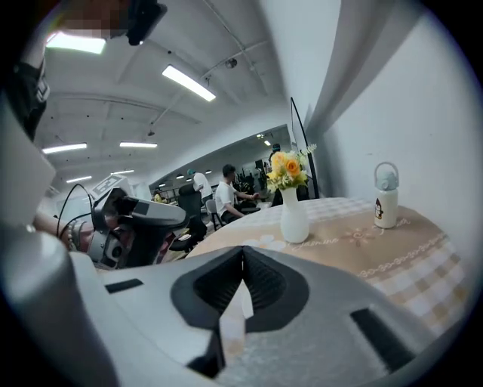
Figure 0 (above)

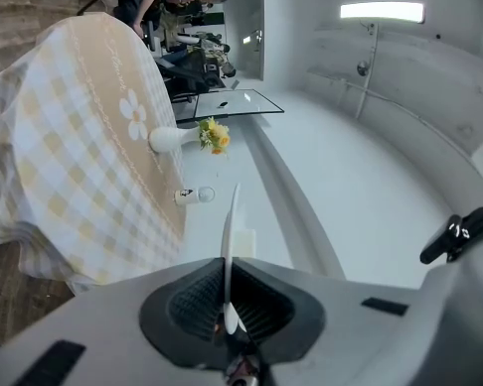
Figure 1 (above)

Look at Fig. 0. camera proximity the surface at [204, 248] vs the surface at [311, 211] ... the surface at [204, 248]
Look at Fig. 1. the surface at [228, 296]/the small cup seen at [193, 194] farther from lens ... the small cup seen at [193, 194]
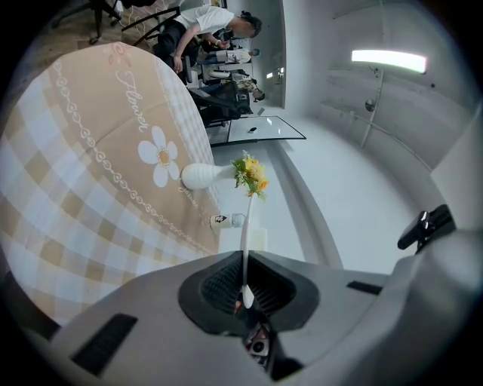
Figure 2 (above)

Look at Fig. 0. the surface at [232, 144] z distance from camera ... 3.38 m
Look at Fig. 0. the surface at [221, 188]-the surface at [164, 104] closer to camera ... the surface at [221, 188]
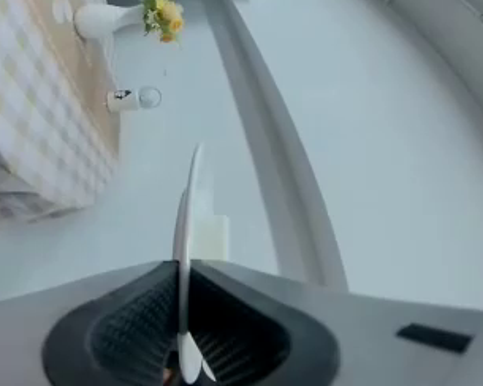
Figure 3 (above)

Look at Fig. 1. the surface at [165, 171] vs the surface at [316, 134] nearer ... the surface at [165, 171]
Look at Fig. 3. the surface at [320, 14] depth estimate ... 1.38 m
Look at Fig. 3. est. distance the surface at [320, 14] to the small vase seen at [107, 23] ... 1.50 m
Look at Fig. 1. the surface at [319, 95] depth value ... 2.44 m
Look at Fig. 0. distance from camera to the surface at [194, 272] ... 0.06 m
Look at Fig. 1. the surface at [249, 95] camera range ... 1.88 m
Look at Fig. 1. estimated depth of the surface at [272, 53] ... 2.23 m
